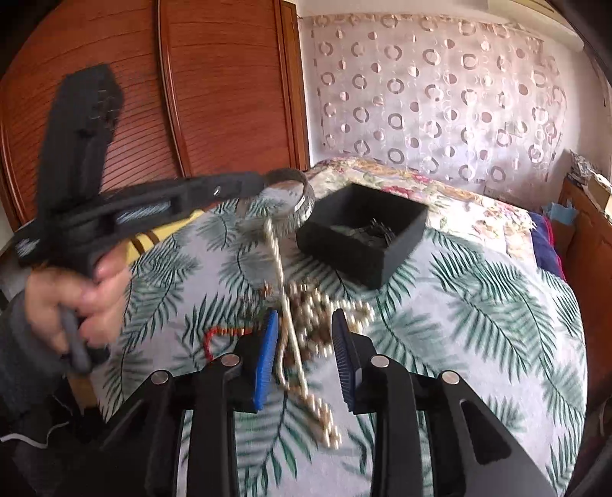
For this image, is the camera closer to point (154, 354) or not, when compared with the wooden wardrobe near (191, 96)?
Yes

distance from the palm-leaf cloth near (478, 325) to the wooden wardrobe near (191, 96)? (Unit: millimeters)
1093

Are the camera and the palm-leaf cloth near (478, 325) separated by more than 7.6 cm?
Yes

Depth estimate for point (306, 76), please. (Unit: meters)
1.793

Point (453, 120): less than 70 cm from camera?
No

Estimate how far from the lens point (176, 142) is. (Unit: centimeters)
74.1

